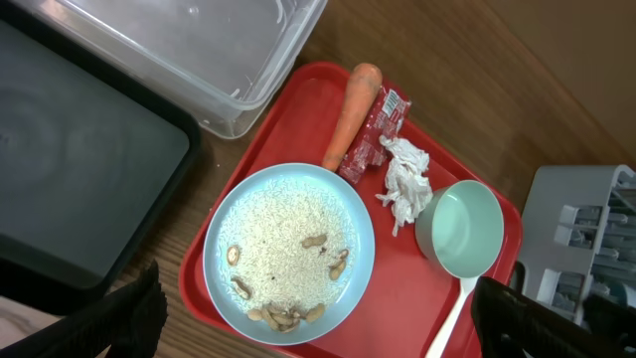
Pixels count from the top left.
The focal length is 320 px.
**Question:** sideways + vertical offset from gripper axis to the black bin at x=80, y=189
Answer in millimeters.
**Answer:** left by 209 mm and down by 59 mm

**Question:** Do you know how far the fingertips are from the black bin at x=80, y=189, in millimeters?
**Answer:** 280 mm

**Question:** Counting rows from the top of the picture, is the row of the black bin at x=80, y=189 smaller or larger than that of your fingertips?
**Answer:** smaller

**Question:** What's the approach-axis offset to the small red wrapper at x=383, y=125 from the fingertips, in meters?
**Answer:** 0.293 m

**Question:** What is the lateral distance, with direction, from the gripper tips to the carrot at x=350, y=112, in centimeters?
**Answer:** right by 3.4 cm

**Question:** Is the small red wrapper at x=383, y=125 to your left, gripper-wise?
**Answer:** no

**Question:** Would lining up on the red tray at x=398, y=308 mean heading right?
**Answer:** yes

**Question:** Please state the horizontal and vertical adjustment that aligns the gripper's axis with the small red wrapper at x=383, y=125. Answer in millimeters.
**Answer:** right by 75 mm and down by 36 mm

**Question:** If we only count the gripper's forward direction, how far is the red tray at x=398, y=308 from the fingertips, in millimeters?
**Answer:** 221 mm

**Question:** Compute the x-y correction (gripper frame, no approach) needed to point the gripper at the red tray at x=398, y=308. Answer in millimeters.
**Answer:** right by 101 mm and down by 251 mm

